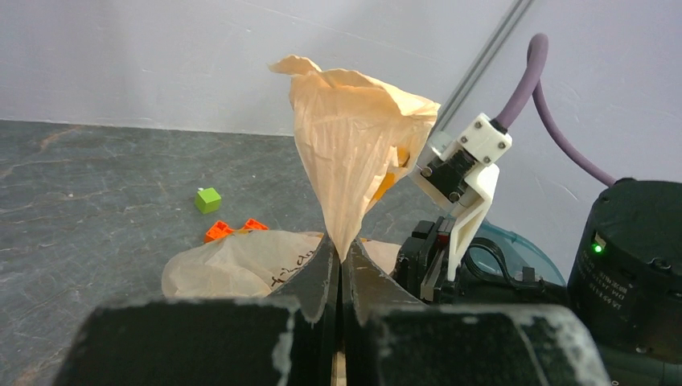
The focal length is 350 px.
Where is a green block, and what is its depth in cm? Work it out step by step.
Location: (207, 201)
Endpoints: (195, 204), (220, 196)
Size in pixels = sqrt((220 - 195)^2 + (204 - 196)^2) = 26 px
True size: about 3.6 cm
Depth = focal length * true size / size in pixels = 350 * 3.6 / 26 = 48.5 cm
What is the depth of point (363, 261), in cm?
10.7
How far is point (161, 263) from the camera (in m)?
0.415
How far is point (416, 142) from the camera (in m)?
0.109
